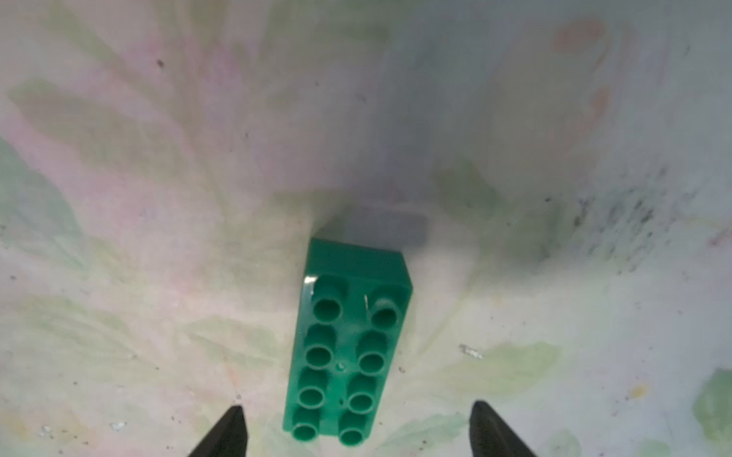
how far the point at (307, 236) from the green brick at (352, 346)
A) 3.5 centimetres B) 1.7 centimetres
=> A
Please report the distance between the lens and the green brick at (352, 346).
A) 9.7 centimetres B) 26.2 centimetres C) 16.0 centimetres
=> A
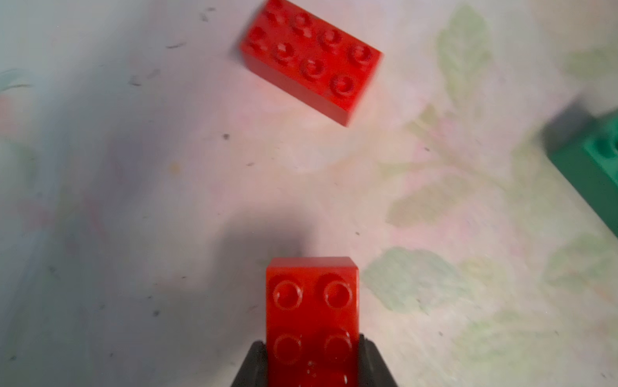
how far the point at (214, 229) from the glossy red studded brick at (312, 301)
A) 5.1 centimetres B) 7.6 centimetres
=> B
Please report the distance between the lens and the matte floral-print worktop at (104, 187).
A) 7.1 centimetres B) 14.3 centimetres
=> B
